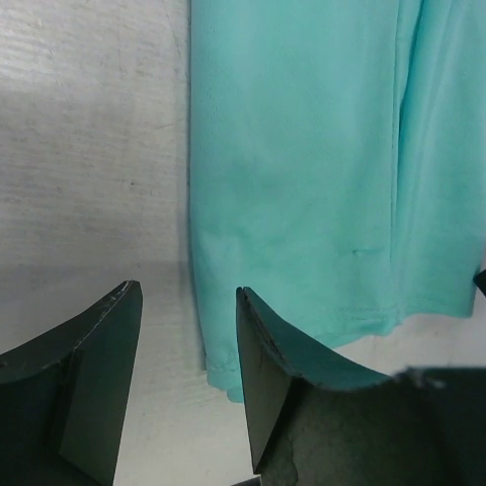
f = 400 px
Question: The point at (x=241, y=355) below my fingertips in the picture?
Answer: Yes.

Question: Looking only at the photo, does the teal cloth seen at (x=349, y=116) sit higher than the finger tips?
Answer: Yes.

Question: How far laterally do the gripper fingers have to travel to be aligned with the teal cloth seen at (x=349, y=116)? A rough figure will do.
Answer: 7 cm to the right.

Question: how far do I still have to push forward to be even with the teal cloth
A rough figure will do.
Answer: Approximately 9 cm.

